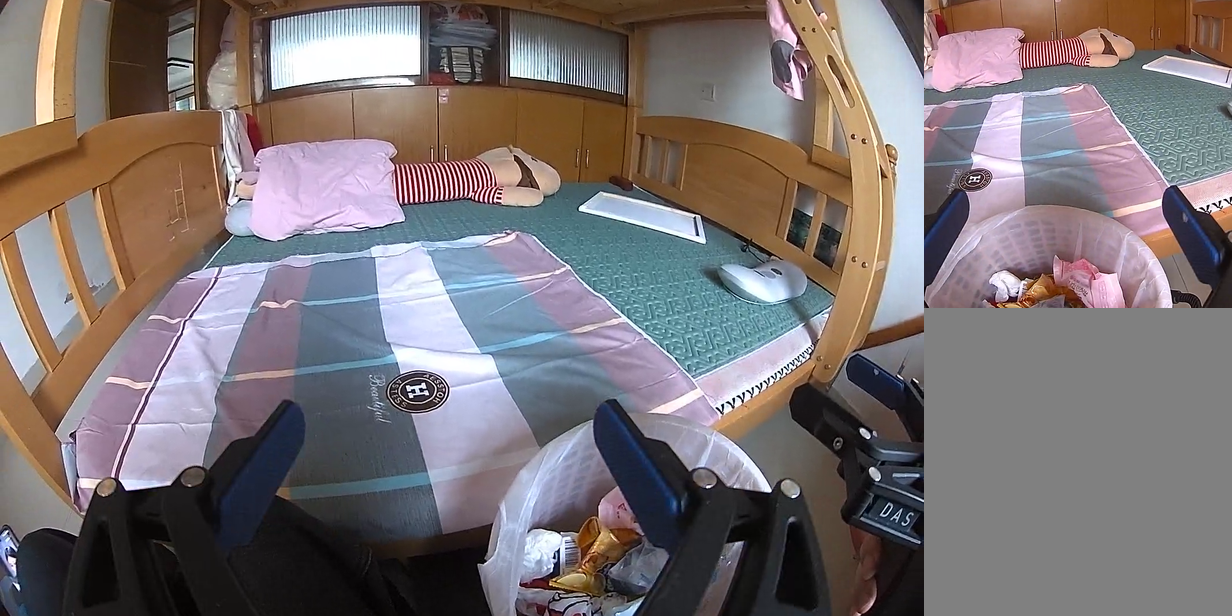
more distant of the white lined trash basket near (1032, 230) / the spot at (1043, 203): The spot at (1043, 203).
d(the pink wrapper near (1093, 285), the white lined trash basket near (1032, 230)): 119 millimeters.
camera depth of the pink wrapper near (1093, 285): 278 millimeters.
